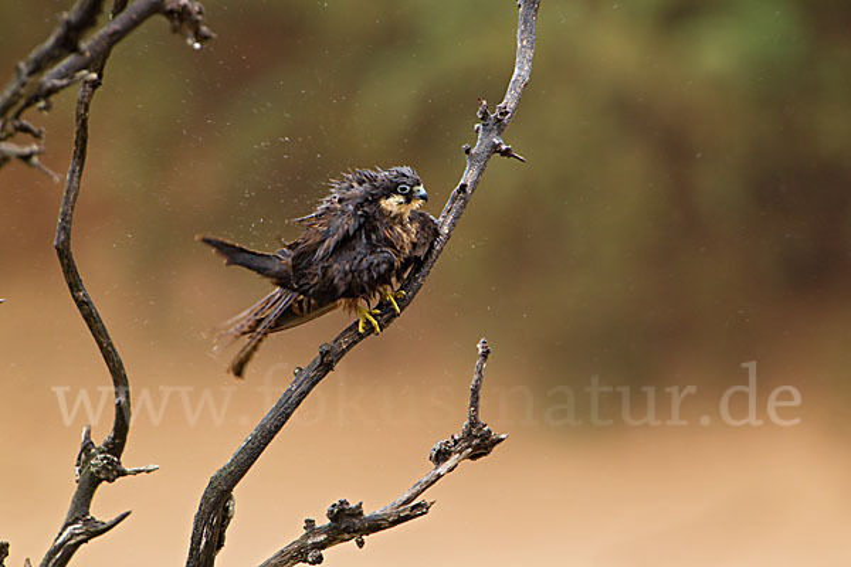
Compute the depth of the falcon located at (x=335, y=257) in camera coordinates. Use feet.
approximately 6.2 feet
